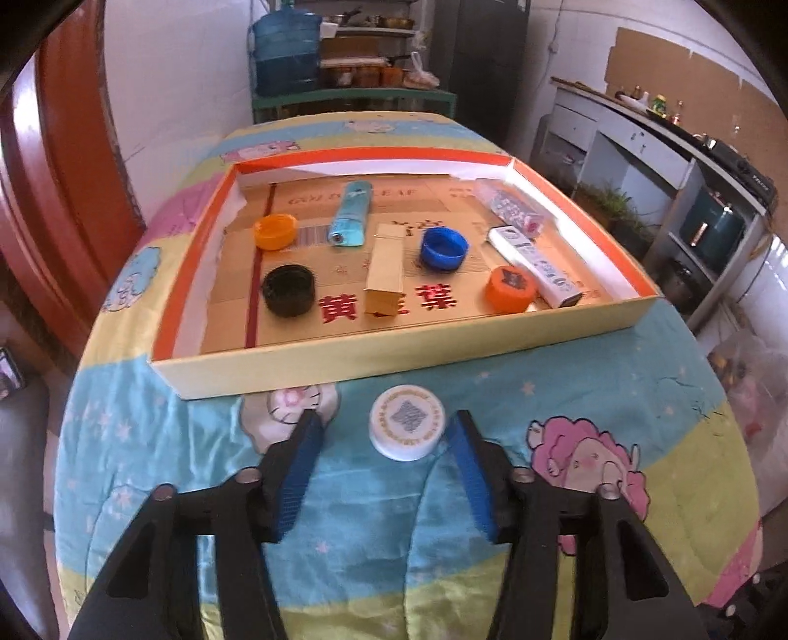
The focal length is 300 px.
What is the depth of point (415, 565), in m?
0.090
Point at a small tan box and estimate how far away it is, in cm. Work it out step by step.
Position in the image: (385, 272)
Endpoints: (368, 269), (403, 271)
Span in pixels = √((403 − 368)² + (271 − 269)²) = 35 px
Actual span ≈ 1.8 cm
Distance from the camera = focal length × actual span / span in pixels = 300 × 1.8 / 35 = 15.4 cm
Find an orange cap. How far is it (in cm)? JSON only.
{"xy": [276, 232], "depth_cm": 18.3}
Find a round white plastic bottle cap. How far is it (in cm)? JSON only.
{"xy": [406, 427], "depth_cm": 11.3}
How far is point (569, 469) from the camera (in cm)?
11.3
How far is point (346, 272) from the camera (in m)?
0.179
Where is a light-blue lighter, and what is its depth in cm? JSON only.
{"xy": [348, 213], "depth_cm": 19.6}
